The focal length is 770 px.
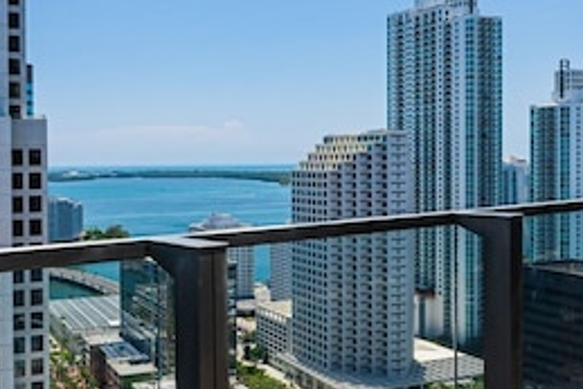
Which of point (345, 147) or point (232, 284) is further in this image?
point (345, 147)

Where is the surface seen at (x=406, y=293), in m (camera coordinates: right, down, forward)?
(0.32, 0.27, 2.11)

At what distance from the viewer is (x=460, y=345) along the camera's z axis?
84.9 inches

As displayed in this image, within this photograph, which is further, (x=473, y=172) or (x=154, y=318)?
(x=473, y=172)

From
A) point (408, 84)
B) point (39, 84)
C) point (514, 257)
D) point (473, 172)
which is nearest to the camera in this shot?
point (514, 257)

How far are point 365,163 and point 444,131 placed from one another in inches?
545

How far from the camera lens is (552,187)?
16166mm

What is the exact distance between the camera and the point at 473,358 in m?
2.14

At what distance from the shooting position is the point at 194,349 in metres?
1.59

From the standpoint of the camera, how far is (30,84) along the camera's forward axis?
1086 inches

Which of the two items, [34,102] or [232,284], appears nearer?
[232,284]

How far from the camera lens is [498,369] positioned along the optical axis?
6.90 feet

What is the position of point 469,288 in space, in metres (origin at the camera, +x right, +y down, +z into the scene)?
(0.51, 0.27, 2.14)

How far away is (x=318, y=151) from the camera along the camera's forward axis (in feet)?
33.1

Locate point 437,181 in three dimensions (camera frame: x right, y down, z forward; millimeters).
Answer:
(3923, -352, 20183)

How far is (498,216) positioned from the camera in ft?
6.86

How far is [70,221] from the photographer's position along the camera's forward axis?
63.3ft

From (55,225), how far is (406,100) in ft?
36.4

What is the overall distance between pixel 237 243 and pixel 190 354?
10.0 inches

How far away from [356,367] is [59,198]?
20243mm

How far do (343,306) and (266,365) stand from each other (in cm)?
28

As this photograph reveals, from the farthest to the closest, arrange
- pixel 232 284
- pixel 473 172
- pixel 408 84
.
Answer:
pixel 408 84 > pixel 473 172 > pixel 232 284

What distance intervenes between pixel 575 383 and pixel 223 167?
973 inches
